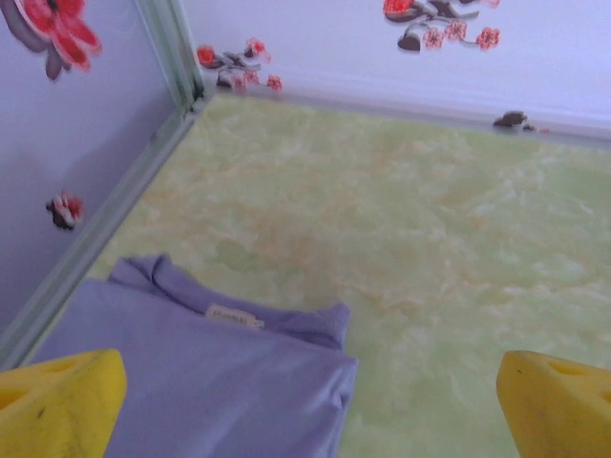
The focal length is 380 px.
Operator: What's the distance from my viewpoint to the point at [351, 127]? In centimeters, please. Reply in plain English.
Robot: The z-distance from the camera to the point at [351, 127] is 41.5 centimeters.
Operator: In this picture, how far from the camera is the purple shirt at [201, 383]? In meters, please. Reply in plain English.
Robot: The depth of the purple shirt at [201, 383] is 0.234 meters.
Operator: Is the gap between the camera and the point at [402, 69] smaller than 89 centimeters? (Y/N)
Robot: Y
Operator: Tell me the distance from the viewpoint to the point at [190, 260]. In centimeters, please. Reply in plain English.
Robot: The distance from the camera to the point at [190, 260] is 32.3 centimeters.
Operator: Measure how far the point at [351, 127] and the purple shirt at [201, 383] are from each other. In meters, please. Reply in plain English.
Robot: A straight line from the point at [351, 127] to the purple shirt at [201, 383] would be 0.300 meters long.
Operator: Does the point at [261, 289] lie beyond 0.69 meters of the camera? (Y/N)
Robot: N
